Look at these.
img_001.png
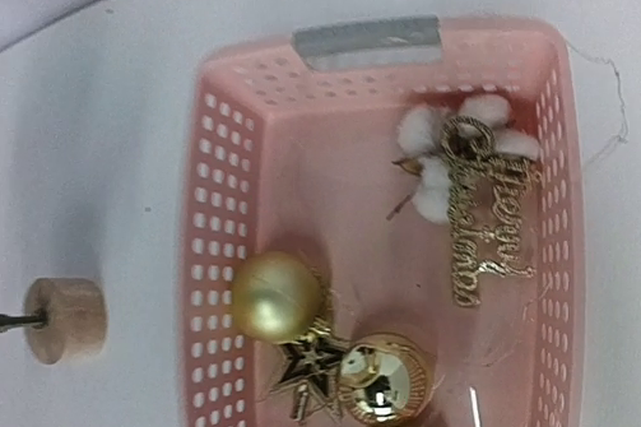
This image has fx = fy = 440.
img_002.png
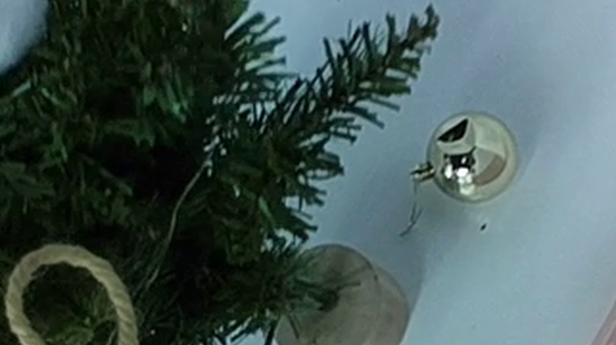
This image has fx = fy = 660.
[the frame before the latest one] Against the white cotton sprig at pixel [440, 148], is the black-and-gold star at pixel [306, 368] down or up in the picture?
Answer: down
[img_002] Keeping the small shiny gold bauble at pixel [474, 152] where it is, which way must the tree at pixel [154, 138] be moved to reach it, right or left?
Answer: right
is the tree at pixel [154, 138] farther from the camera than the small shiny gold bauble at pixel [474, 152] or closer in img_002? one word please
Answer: closer
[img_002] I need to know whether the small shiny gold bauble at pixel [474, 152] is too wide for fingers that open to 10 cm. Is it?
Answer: No
